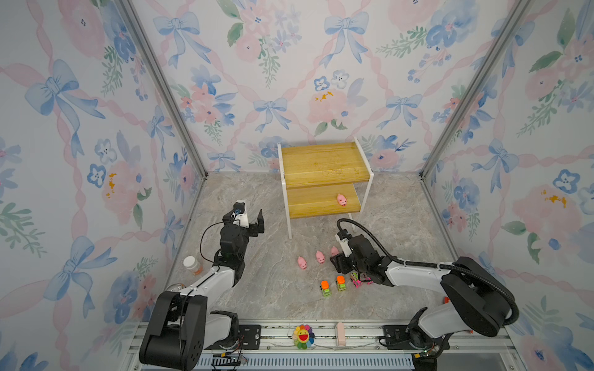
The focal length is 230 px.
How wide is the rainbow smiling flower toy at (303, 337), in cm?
6.9
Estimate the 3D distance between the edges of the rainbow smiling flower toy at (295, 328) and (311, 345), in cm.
7.1
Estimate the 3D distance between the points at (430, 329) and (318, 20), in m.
0.984
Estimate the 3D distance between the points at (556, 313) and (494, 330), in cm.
37.9
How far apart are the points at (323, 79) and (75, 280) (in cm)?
96.9
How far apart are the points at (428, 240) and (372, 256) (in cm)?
42.0
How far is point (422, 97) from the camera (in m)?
0.940
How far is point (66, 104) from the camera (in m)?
0.517
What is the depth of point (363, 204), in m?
0.843
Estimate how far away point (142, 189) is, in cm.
78.6
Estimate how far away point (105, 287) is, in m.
0.656
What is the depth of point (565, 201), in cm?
58.8
